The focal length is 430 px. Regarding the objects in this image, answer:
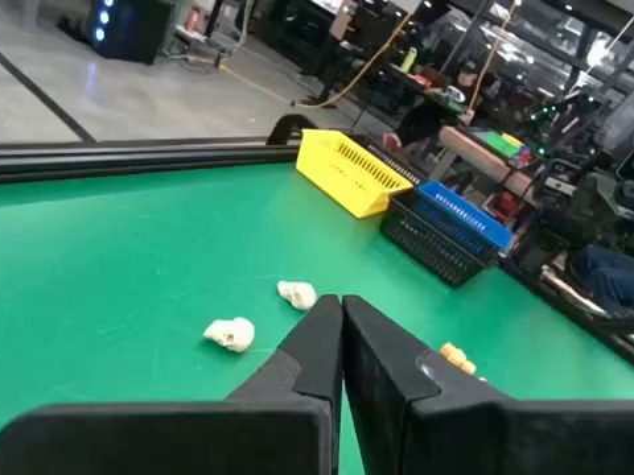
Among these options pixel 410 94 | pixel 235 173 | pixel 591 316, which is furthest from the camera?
pixel 410 94

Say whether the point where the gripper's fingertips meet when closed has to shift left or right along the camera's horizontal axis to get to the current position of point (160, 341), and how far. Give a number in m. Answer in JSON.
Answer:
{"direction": "left", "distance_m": 0.112}

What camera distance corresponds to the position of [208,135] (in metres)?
3.206

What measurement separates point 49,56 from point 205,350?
3.560 metres

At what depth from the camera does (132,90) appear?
322.1 centimetres

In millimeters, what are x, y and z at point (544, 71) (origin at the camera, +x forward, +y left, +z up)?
(4208, -2194, 1601)

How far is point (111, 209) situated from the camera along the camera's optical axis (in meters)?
0.366

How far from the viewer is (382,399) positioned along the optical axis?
7.0 centimetres

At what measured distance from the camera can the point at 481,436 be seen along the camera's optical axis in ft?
0.127

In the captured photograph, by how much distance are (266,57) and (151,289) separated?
21.662ft

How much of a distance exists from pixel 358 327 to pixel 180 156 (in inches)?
16.89

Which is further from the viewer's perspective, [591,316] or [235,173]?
[591,316]

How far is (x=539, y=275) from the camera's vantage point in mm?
738

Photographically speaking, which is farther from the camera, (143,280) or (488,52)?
(488,52)

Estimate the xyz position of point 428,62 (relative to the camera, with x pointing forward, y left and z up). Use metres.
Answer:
(4.711, -1.206, 1.904)

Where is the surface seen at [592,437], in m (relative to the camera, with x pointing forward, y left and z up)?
(0.036, -0.023, -0.017)

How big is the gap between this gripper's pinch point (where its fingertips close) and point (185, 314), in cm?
23.3

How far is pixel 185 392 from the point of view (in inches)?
10.36

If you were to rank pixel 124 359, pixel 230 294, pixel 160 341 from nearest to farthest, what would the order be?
pixel 124 359 → pixel 160 341 → pixel 230 294

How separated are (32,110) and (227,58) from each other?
3509mm

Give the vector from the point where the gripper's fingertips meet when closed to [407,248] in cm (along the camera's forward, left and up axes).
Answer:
(48.8, -11.8, 0.5)

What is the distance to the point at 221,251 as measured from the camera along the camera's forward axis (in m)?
0.400

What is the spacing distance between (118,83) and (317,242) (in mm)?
3294

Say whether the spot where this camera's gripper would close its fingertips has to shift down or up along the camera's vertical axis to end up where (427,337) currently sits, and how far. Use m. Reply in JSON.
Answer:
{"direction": "down", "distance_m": 0.086}

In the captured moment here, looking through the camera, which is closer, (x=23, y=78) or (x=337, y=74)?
(x=23, y=78)

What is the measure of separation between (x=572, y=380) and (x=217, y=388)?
470 millimetres

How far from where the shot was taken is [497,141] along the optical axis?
7.681 feet
